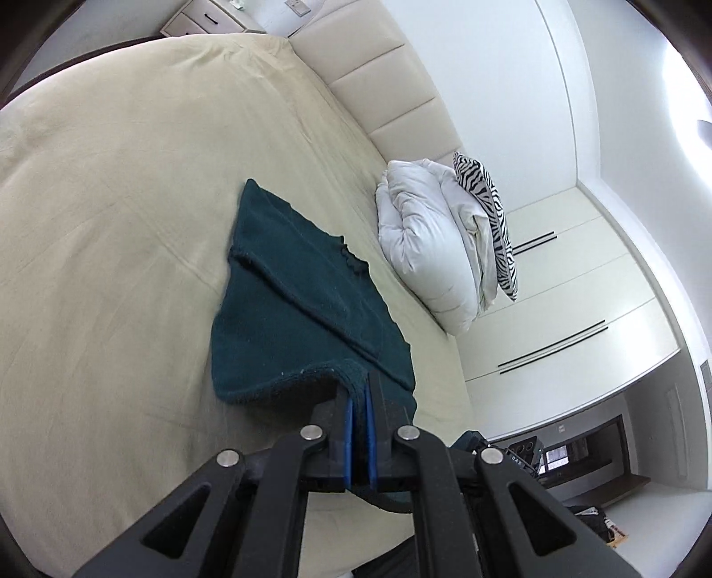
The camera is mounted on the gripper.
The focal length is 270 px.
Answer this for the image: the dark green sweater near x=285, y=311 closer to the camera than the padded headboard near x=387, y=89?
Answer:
Yep.
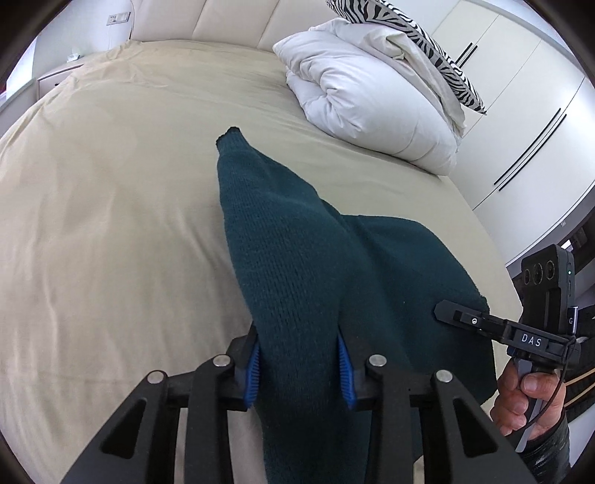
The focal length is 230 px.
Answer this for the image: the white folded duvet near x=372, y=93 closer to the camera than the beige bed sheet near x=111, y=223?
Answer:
Nope.
